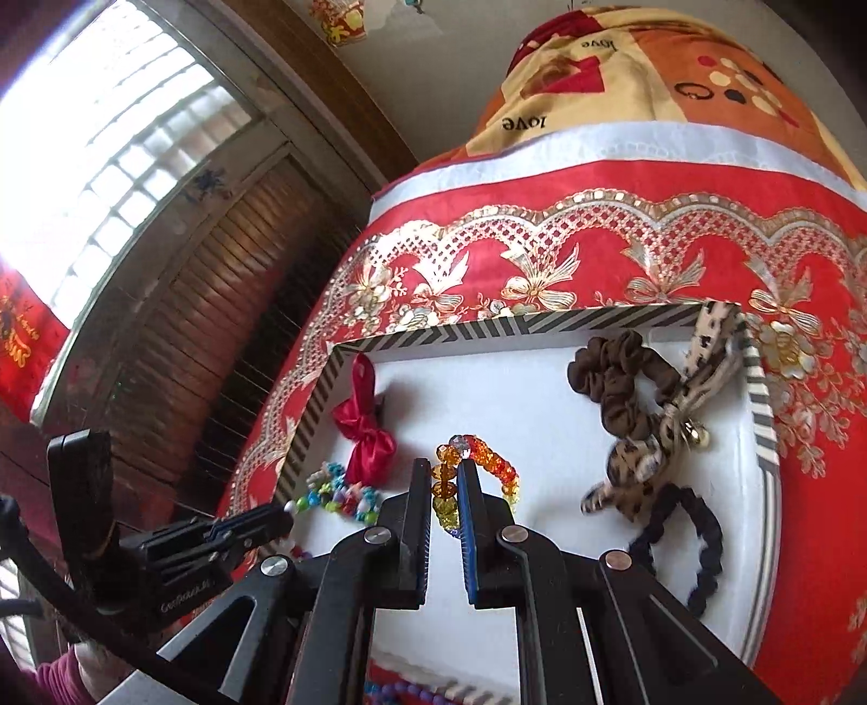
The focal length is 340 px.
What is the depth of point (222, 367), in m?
0.464
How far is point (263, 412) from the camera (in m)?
0.399
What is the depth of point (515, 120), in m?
0.289
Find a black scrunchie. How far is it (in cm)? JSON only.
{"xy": [705, 525], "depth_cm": 11.3}
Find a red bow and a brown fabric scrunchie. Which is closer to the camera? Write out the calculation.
Red bow: pixel (374, 449), depth ≈ 22.0 cm
Brown fabric scrunchie: pixel (603, 370), depth ≈ 18.5 cm
Depths: 18.5 < 22.0
Closer: brown fabric scrunchie
